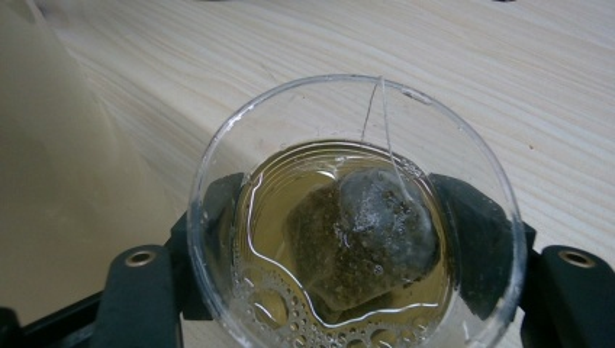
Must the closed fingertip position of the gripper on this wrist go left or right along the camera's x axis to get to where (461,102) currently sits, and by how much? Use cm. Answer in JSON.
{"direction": "right", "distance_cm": 9.7}

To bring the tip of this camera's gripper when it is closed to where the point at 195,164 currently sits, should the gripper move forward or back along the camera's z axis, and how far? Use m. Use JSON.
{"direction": "forward", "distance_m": 0.071}

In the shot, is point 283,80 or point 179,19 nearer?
point 283,80

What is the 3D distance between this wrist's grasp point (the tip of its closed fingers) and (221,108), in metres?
0.126

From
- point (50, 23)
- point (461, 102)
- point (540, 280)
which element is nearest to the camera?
point (540, 280)

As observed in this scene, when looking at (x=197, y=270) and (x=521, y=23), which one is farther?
(x=521, y=23)

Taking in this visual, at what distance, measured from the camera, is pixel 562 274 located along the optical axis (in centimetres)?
6.1

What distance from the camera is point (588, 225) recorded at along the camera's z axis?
0.548ft

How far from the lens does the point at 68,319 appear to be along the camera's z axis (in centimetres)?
6.2

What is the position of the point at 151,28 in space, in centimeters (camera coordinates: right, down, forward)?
(-12.5, -11.7, 25.2)

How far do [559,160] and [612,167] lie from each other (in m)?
0.030

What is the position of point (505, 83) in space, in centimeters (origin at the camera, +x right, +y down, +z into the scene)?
(14.2, -6.5, 22.4)

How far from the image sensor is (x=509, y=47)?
0.246m

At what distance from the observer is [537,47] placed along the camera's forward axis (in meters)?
0.247

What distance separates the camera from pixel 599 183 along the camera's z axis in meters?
0.181

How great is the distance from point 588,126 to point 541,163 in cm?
5.1

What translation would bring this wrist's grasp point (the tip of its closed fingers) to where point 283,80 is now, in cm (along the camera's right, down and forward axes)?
(-2.5, -7.2, 11.0)

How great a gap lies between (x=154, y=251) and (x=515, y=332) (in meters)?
0.137

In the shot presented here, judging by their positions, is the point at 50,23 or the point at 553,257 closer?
the point at 553,257

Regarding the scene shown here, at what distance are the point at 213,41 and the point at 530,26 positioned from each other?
0.260m

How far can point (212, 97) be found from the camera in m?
0.212

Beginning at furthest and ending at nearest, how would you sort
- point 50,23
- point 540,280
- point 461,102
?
point 50,23
point 461,102
point 540,280

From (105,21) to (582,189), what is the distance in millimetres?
358

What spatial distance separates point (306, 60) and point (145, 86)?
0.115 meters

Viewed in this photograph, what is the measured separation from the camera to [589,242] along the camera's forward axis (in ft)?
0.531

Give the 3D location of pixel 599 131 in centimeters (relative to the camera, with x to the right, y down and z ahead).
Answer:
(18.8, -2.7, 20.2)

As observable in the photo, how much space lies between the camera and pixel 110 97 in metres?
0.211
